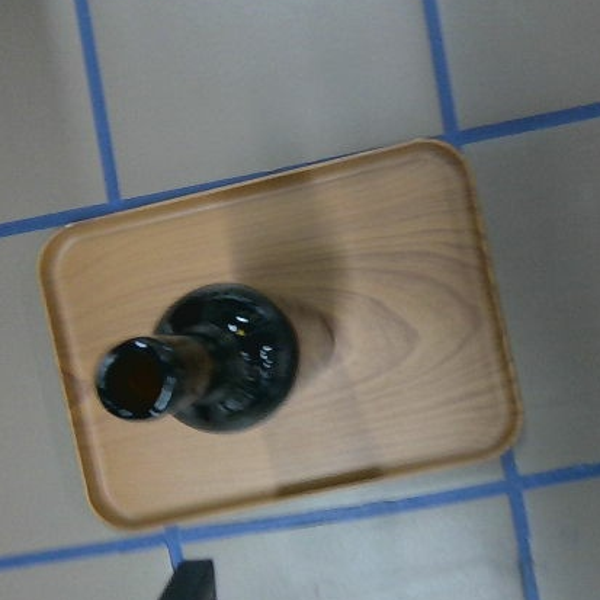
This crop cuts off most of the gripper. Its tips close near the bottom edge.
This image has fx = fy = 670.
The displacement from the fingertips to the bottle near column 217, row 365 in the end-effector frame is 7.2 centimetres left, 3.2 centimetres up and 11.5 centimetres forward.
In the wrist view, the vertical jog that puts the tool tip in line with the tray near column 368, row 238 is 8.9 centimetres up.
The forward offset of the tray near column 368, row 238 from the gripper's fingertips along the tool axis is 32.0 centimetres.
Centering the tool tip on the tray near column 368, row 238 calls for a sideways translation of 1.0 centimetres left.
